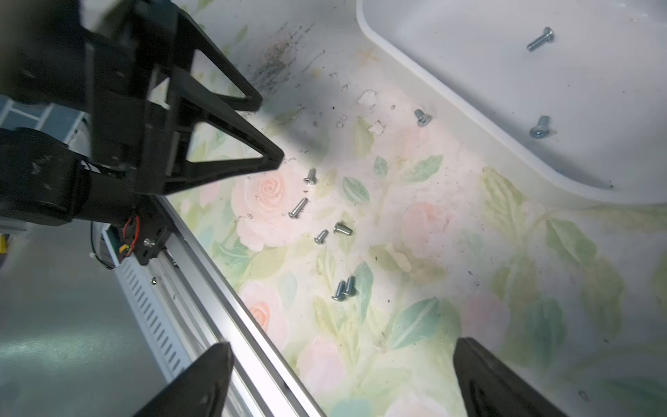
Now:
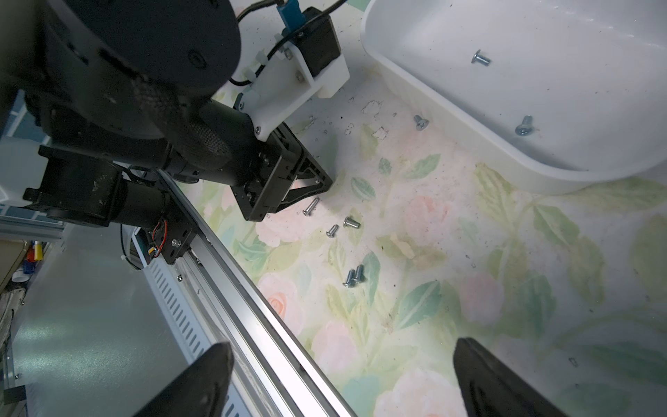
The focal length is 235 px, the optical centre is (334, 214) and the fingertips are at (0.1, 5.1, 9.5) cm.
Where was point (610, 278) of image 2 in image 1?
[629, 305]
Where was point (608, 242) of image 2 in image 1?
[628, 265]
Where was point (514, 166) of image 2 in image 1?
[527, 173]
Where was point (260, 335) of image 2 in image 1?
[241, 347]
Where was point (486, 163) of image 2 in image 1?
[495, 168]
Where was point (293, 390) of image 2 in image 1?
[275, 409]
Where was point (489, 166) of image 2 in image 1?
[498, 171]
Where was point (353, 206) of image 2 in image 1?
[344, 209]
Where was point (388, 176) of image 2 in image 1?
[384, 177]
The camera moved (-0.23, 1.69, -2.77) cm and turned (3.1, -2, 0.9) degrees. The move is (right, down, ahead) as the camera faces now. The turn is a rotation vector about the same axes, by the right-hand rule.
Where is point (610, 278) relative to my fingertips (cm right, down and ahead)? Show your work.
Same point in image 1: (629, 305)
Lens distortion: small
Without the rotation = (629, 305) rotated by (-3.1, 2, -0.9) degrees = (660, 320)
Parallax in x = 660 - 610 = 50 px
Pixels from centre = 660 - 334 = 326 px
Depth = (focal length * move right - pixels from centre * move ahead) / parallax = (235 * (-0.23) - 326 * (-2.77)) / 50 = (-54.05 - (-903.02)) / 50 = 848.97 / 50 = 17.0 cm
Right of the camera ≈ 20.0 cm
Down from the camera ≈ 4.3 cm
Offset = (right, down, depth) - fingertips = (20.0, 4.3, 17.0) - (0.1, 5.1, 9.5) = (19.9, -0.8, 7.5) cm
Between the fingers? no
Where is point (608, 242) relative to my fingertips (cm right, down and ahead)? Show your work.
Same point in image 1: (628, 265)
Lens distortion: small
Without the rotation = (628, 265) rotated by (-3.1, 2, -0.9) degrees = (655, 276)
Parallax in x = 655 - 608 = 47 px
Pixels from centre = 655 - 334 = 321 px
Depth = (focal length * move right - pixels from centre * move ahead) / parallax = (235 * (-0.23) - 321 * (-2.77)) / 47 = (-54.05 - (-889.17)) / 47 = 835.12 / 47 = 17.8 cm
Right of the camera = (x - centre x) * depth / focal length = (608 - 334) * 17.8 / 235 = 20.8 cm
Down from the camera = (y - centre y) * depth / focal length = (242 - 214) * 17.8 / 235 = 2.1 cm
Offset = (right, down, depth) - fingertips = (20.8, 2.1, 17.8) - (0.1, 5.1, 9.5) = (20.7, -3.0, 8.3) cm
Between the fingers? no
